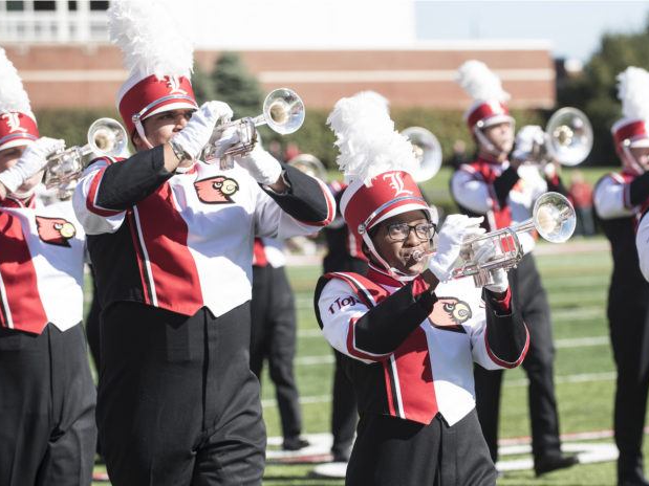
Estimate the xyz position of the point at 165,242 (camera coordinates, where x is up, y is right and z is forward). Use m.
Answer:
(0.00, -0.53, 7.51)

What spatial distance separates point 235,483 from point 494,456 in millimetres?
5115

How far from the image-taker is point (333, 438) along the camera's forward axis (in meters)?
14.0

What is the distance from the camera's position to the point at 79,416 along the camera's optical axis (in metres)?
9.23

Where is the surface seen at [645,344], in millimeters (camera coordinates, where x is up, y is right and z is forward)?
(-564, 1788, 12473)

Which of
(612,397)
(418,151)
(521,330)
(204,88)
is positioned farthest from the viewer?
(204,88)

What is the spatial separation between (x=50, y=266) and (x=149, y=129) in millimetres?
1507

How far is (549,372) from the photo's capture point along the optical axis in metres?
13.4

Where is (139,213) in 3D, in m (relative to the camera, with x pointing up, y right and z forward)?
(0.10, -0.62, 7.56)

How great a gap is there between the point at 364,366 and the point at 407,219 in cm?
48

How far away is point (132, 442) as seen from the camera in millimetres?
7467

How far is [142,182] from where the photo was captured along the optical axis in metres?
7.14

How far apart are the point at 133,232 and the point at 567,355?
1545cm

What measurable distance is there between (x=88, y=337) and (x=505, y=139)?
116 inches

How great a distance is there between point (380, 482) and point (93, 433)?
2.72 m

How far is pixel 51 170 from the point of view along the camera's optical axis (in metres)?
9.61

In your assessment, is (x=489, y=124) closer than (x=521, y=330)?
No

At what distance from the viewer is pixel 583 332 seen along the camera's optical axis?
25.9 metres

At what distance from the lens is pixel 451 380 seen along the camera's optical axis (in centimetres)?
693

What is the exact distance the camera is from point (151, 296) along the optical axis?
24.4ft

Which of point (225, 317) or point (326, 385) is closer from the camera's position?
point (225, 317)

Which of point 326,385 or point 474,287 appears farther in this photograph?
point 326,385

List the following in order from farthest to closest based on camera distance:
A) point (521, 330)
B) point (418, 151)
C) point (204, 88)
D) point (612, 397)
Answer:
point (204, 88), point (612, 397), point (418, 151), point (521, 330)
